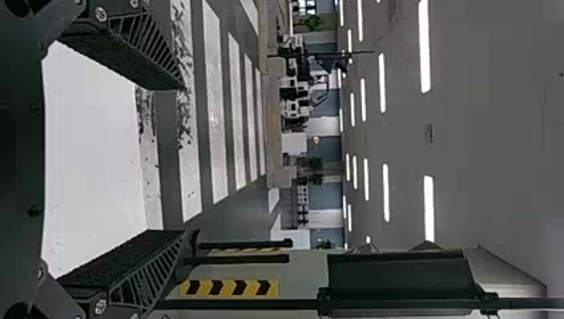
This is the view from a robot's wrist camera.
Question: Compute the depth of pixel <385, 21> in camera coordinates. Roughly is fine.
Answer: Somewhere near 5.9 metres.

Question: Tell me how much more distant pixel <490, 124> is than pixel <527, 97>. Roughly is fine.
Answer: 0.5 metres.

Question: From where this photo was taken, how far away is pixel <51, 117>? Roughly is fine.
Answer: Pixel <51, 117> sits about 0.4 metres away.

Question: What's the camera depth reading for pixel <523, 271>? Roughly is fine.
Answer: Roughly 2.2 metres.

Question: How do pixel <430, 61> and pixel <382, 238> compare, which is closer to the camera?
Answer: That would be pixel <430, 61>.

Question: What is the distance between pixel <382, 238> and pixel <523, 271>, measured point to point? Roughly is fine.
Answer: Roughly 4.7 metres in a straight line.

